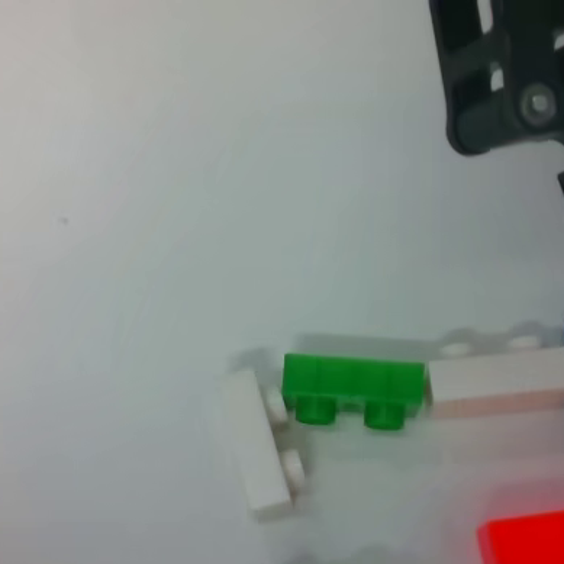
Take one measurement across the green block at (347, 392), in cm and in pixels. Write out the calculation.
Actual size: about 3.1 cm
Edges: (284, 388), (424, 398)
Size in pixels = sqrt((424 - 284)^2 + (398 - 388)^2) = 140 px
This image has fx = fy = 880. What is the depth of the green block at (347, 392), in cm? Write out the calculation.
Depth = focal length * actual size / size in pixels = 880 * 3.1 / 140 = 19.5 cm
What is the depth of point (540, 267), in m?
0.216
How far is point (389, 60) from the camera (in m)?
0.235
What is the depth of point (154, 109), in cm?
23.5
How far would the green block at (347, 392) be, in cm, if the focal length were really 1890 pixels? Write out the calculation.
Depth = focal length * actual size / size in pixels = 1890 * 3.1 / 140 = 41.9 cm
